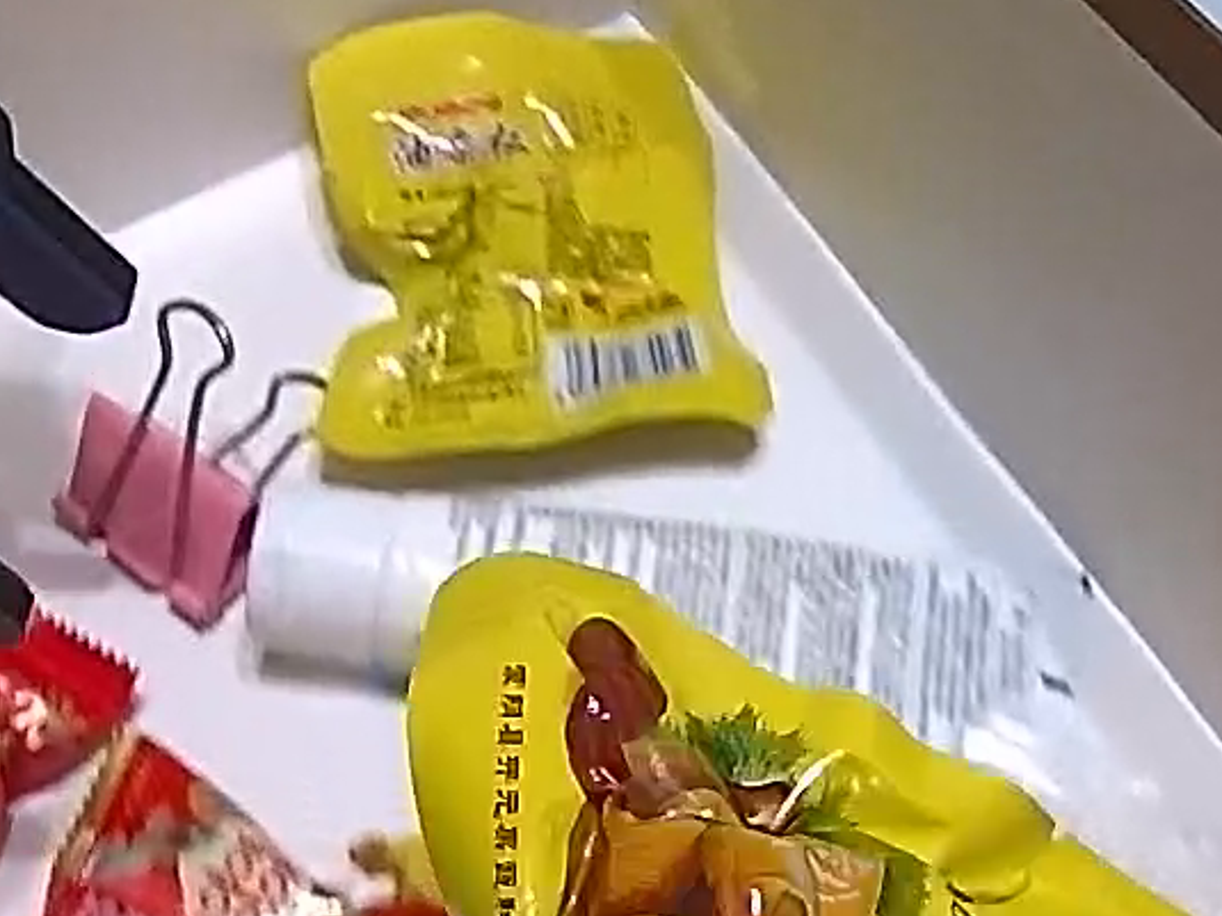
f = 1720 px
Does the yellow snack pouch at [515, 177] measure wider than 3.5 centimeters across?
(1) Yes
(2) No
1

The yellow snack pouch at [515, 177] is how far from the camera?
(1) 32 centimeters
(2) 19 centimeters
1

